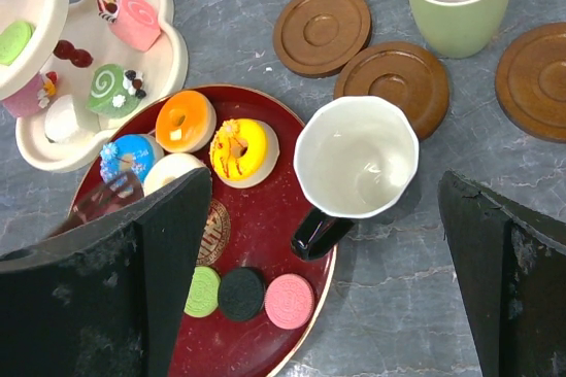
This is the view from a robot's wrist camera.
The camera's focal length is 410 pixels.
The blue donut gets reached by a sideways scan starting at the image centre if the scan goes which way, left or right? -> left
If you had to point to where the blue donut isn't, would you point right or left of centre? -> right
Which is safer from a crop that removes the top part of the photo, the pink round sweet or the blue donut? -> the pink round sweet
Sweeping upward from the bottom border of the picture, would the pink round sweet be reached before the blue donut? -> yes
